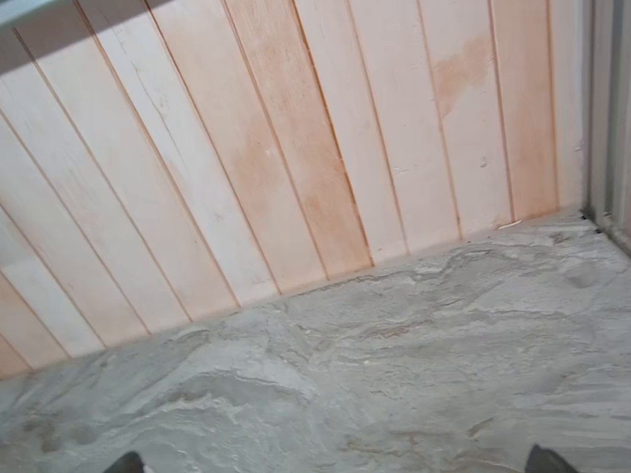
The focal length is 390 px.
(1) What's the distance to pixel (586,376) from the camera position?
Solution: Somewhere near 0.294 meters.
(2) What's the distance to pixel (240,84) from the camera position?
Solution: Somewhere near 0.452 meters.
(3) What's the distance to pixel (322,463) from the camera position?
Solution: Somewhere near 0.323 meters.
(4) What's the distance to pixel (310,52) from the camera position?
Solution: Somewhere near 0.430 meters.
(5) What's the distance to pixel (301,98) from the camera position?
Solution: Somewhere near 0.452 meters.
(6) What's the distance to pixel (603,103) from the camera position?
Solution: Somewhere near 0.404 meters.
